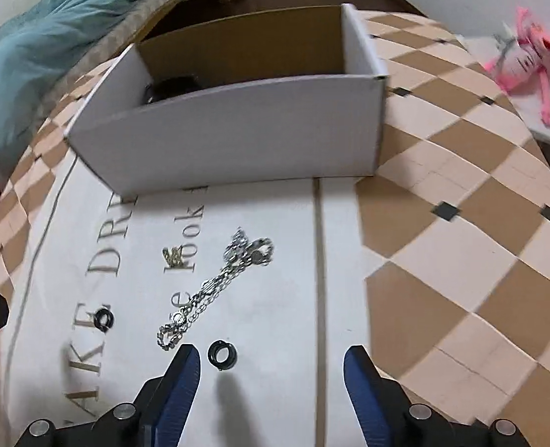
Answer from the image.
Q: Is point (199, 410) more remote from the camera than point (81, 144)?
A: No
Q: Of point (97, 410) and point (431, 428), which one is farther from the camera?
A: The more distant is point (97, 410).
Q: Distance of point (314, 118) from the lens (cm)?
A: Approximately 14.7cm.
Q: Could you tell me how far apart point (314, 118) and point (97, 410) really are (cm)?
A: Close to 19.8cm.
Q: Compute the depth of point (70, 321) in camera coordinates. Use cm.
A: Estimated at 16.2cm.
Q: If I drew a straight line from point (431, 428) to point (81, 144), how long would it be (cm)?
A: That's roughly 21.1cm.
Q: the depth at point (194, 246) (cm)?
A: 17.5cm from the camera.
